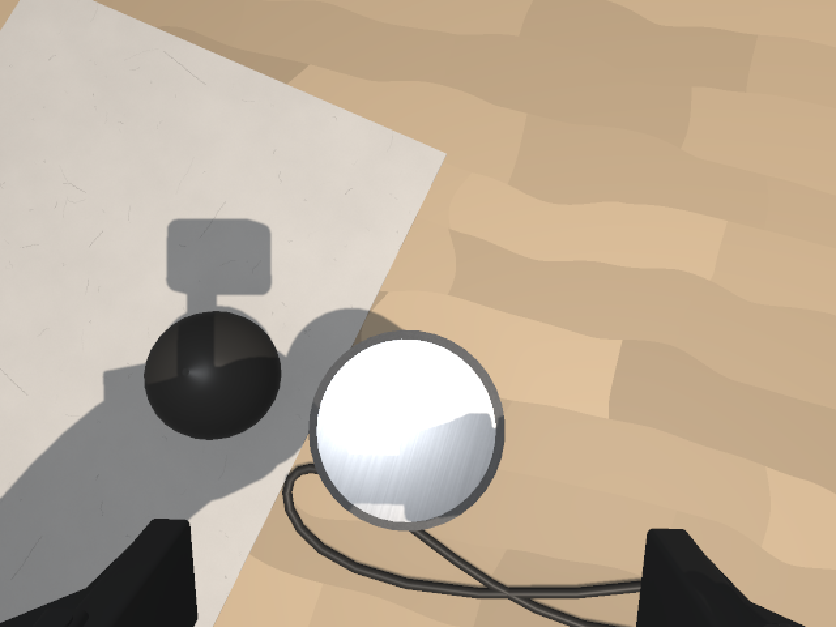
the can horizontal offset from tool tip - left by 0.5 cm
lateral and vertical gripper move to pixel 459,357 - right by 1.5 cm / up by 1.9 cm
lateral correction for the ball - left
lateral correction for pixel 777,24 - right
pixel 470,335 fingertip range - 20.6 cm
fingertip approach distance the ball - 13.6 cm
pixel 777,24 vertical offset from gripper line, tool frame - up by 18.6 cm
